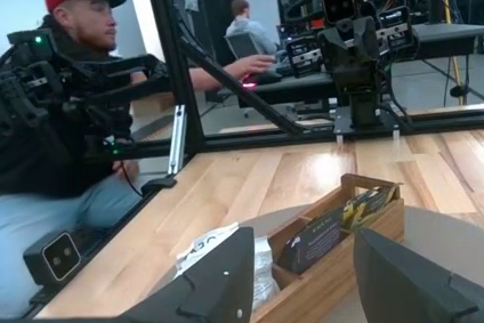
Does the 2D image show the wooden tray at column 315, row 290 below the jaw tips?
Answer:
yes
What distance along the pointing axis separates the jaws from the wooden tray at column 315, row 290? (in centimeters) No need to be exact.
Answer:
16 centimeters
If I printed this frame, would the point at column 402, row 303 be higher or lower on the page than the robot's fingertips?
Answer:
lower
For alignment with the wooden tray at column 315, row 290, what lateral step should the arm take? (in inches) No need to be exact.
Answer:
1 inch right
